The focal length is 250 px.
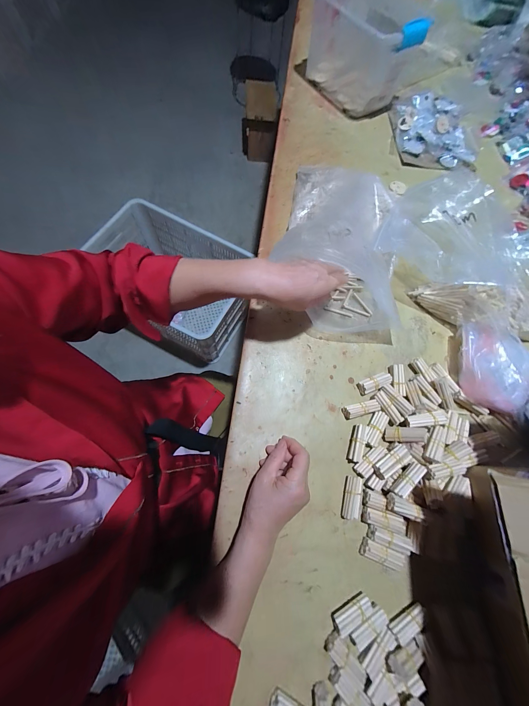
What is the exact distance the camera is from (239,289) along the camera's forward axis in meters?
0.325

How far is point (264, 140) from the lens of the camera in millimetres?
1541

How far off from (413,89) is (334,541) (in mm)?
1230

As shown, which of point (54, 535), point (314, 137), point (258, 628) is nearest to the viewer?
point (54, 535)

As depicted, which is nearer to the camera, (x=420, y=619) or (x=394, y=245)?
(x=420, y=619)

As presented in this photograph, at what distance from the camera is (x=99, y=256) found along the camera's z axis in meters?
0.324

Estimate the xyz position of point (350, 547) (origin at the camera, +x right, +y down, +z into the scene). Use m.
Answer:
(0.123, 0.276, 0.354)

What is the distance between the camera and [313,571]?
0.343 meters

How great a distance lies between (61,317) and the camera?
0.283 metres

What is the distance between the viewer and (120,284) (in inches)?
12.84

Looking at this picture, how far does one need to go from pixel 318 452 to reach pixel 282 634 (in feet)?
0.737

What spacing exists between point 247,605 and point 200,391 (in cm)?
38.2

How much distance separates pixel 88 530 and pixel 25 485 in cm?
9.0

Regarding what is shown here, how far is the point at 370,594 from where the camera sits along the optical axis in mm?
339

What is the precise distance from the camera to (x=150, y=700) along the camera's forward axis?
0.240 meters

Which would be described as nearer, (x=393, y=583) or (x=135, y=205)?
(x=393, y=583)

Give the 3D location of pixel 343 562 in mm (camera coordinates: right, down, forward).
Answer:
(111, 292, 348)

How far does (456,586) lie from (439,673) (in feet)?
0.312

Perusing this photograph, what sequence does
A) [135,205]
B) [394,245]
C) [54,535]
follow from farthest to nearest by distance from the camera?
[135,205] → [394,245] → [54,535]

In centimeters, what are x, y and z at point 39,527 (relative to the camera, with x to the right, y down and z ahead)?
(-17.7, 13.7, 19.6)

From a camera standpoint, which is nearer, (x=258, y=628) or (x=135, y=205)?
(x=258, y=628)

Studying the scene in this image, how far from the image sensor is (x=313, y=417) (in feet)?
1.334

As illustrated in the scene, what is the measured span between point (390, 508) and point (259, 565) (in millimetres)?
193
